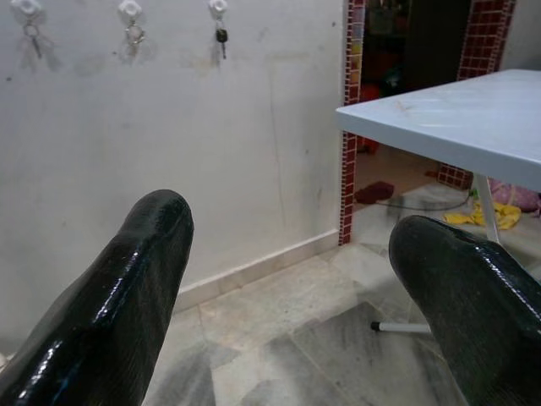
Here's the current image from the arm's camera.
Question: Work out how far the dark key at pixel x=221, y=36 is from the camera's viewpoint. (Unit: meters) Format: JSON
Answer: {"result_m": 0.966}

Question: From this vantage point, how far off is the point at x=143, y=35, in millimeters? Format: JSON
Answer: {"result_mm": 881}

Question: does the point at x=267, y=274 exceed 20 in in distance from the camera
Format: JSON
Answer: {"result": true}

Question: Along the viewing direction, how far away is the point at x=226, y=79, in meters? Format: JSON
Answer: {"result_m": 1.030}

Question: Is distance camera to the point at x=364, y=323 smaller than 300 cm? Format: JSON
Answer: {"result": true}

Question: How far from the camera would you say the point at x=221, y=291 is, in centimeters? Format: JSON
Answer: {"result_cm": 129.0}

